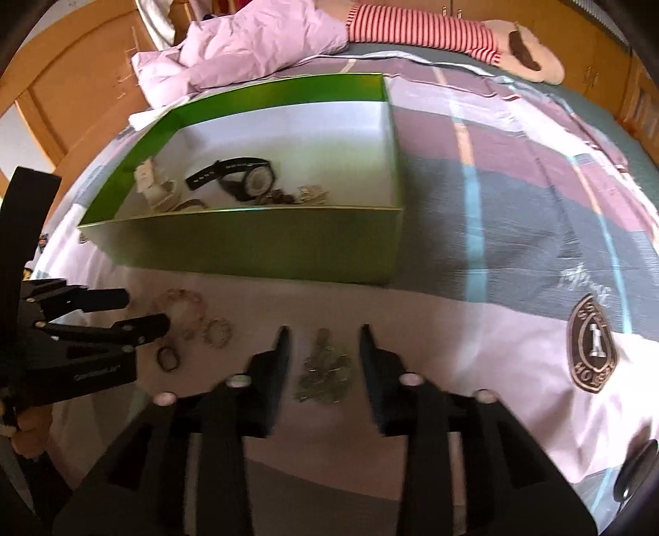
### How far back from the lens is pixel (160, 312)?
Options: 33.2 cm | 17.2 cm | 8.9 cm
17.2 cm

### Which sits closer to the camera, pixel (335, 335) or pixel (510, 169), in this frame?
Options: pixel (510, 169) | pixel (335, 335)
pixel (335, 335)

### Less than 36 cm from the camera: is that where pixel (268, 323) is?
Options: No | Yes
Yes

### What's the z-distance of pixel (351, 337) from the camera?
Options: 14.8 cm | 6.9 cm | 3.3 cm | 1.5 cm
14.8 cm

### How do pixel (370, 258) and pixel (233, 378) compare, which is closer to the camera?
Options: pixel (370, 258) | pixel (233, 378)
pixel (233, 378)

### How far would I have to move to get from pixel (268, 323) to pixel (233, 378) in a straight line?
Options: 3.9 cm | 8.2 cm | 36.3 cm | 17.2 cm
8.2 cm

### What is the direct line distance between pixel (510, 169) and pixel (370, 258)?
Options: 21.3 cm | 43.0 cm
21.3 cm

